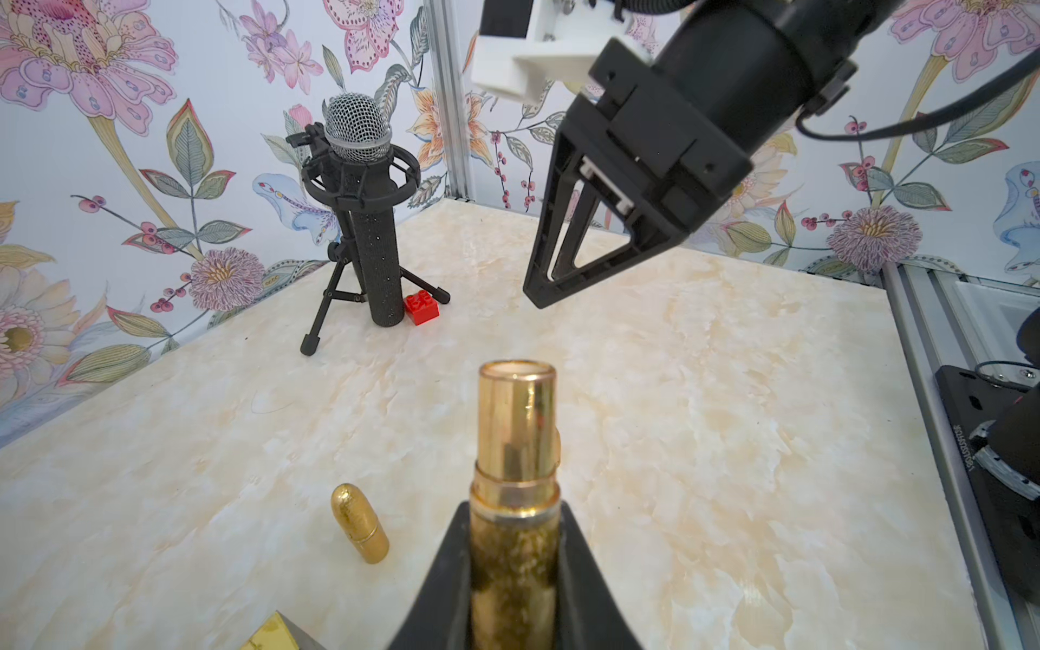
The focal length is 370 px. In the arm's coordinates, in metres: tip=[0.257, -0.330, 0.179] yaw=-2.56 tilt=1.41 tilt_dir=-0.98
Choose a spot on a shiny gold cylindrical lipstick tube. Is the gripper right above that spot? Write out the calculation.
Shiny gold cylindrical lipstick tube: at (515, 507)
Going straight down, the gripper lands at: (515, 522)
Gap right in the image ~ 0.001 m
Gap up in the image ~ -0.011 m (measured parallel to the ground, though from here the point appears above the landing spot)
Image right, in the arm's axes = (cos(yaw), sin(yaw)) = (cos(-2.56), sin(-2.56)) = (-0.836, -0.549)
Image up, in the arm's axes = (-sin(yaw), cos(yaw)) = (0.549, -0.836)
Move = gap right * image right + gap up * image up = 0.001 * (-0.836, -0.549) + (-0.011) * (0.549, -0.836) = (-0.007, 0.009) m
New position = tip + move = (0.257, -0.330) + (-0.007, 0.009) = (0.250, -0.321) m
Length of the move = sqrt((-0.007)**2 + 0.009**2) = 0.011 m
Lined up (within 0.02 m)? 0.011 < 0.02, so yes
